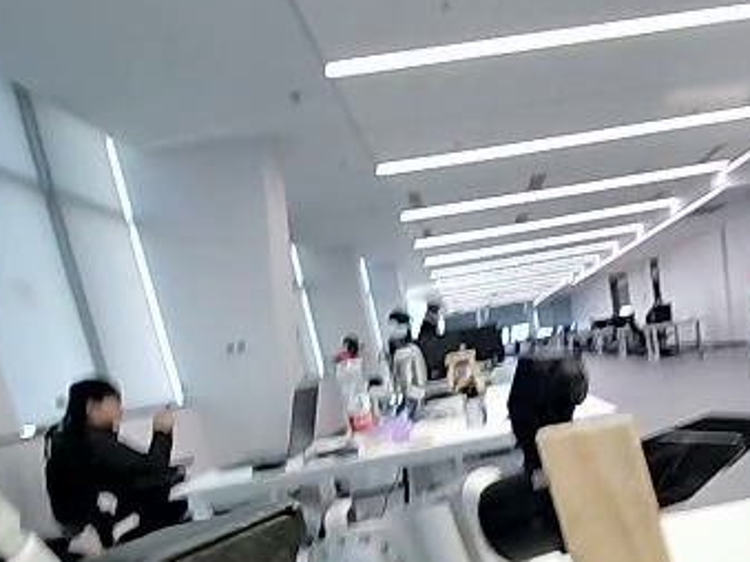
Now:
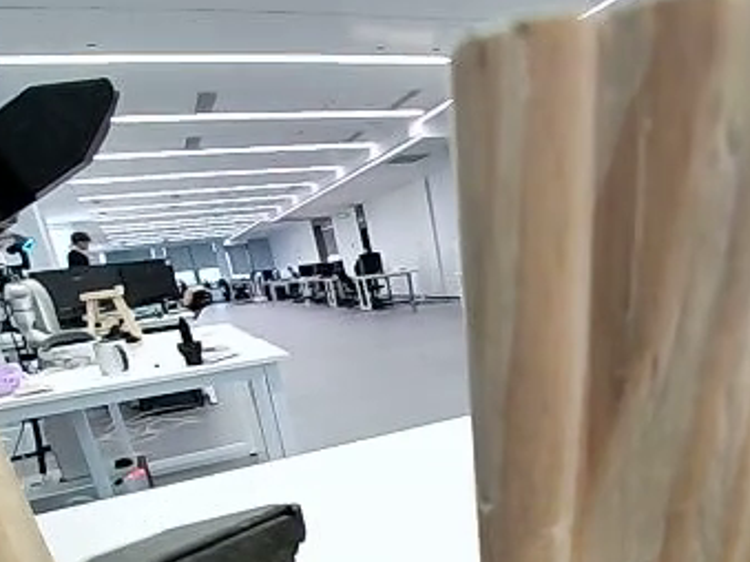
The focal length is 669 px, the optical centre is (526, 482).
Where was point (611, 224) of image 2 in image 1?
out of view
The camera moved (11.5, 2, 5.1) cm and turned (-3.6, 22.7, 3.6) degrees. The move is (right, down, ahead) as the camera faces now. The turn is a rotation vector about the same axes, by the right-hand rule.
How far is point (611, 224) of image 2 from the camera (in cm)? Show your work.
In image 1: out of view, so can't triangulate
Depth by eye ≈ 6.6 cm
